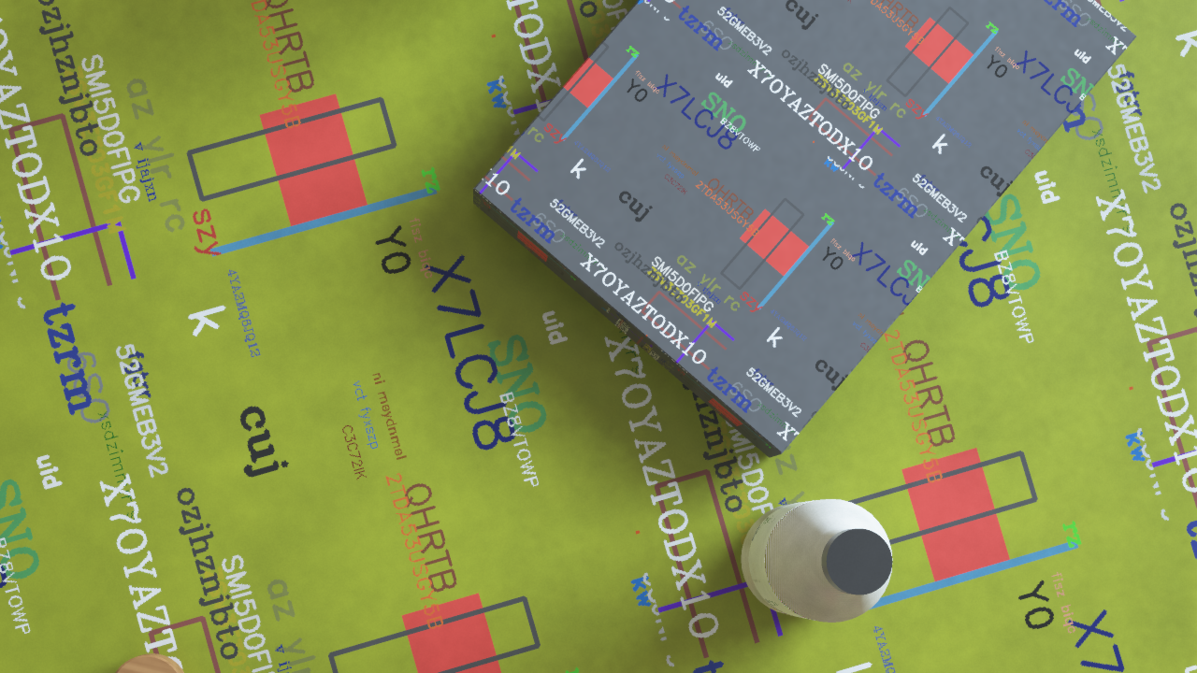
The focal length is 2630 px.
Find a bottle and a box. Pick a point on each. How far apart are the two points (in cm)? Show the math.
Bottle: at (817, 560), depth ≈ 121.7 cm
Box: at (786, 175), depth ≈ 137.5 cm
Offset in the image plane ≈ 18.8 cm
Depth offset = 137.5 − 121.7 = 15.8 cm
Distance = √(offset in the image plane² + depth offset²) = √(18.8² + 15.8²) = 24.6 cm
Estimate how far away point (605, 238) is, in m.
1.368
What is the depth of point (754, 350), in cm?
136.7
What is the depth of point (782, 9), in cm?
138.2
